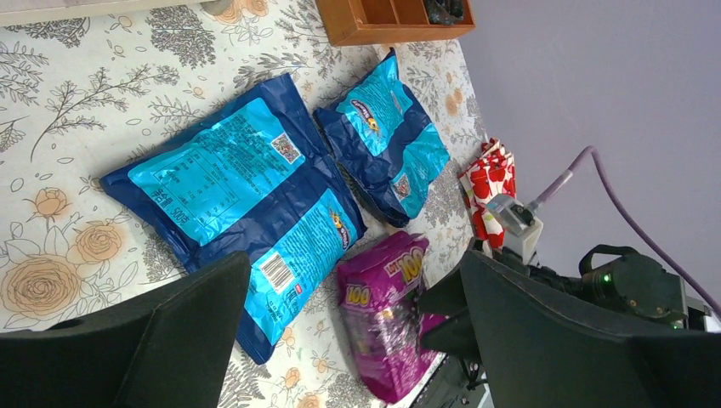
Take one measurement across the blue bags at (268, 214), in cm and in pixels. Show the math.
Physical size ≈ 18.2 cm
Edges: (191, 126), (324, 278)
Apparent size = √((324 − 191)² + (278 − 126)²) = 202 px
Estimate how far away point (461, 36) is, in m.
0.749
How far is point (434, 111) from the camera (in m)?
0.617
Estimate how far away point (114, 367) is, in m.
0.067
